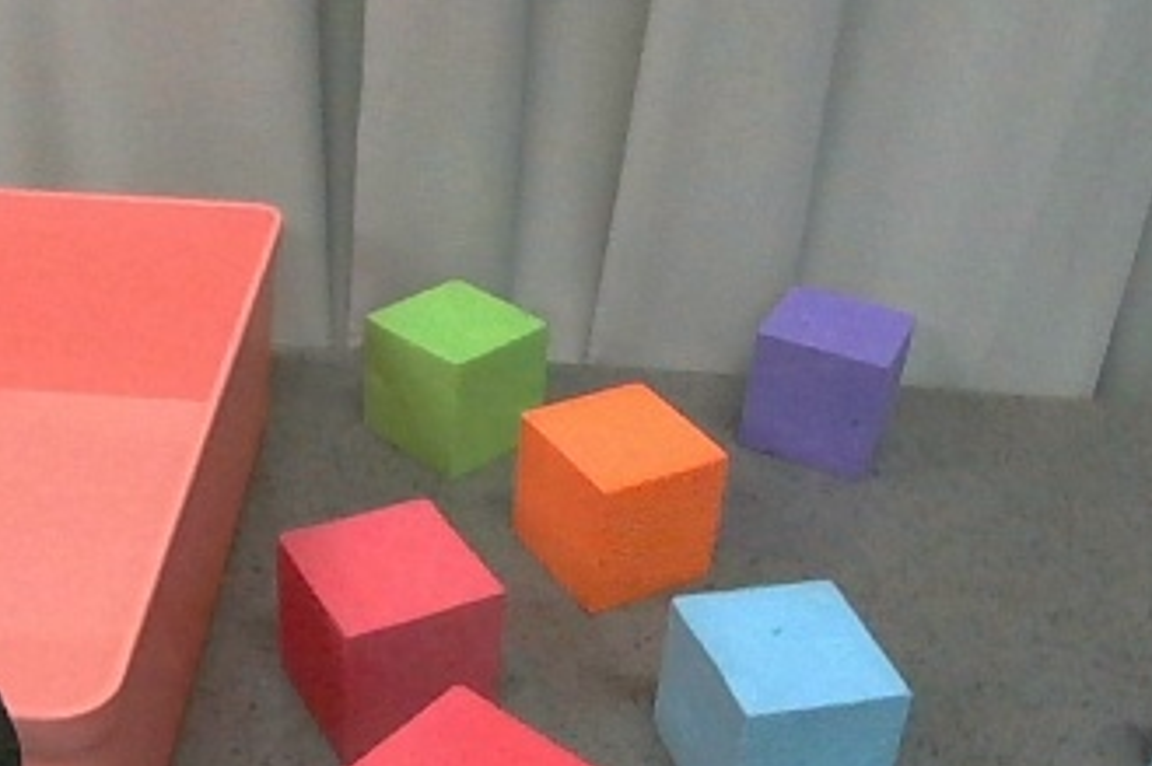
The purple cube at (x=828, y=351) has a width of 6.4 cm.
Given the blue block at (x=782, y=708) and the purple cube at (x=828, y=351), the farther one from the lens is the purple cube.
